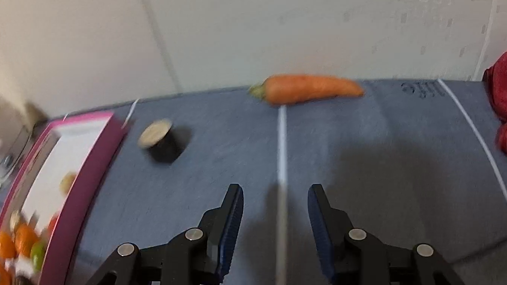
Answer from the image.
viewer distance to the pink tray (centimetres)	22.9
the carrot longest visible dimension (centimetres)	10.7
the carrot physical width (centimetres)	2.5
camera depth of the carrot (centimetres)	20.9
